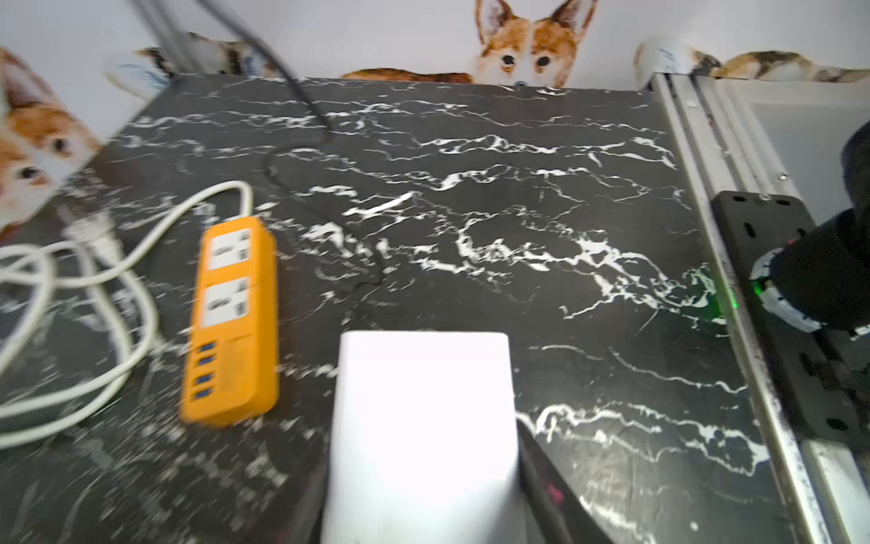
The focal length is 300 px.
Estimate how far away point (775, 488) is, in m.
0.187
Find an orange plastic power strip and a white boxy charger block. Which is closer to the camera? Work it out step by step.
Orange plastic power strip: at (232, 321), depth ≈ 23.0 cm
White boxy charger block: at (424, 424), depth ≈ 7.3 cm
Compare the depths: 7.3 < 23.0
Answer: white boxy charger block
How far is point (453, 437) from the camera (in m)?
0.073
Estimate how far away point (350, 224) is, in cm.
31.1
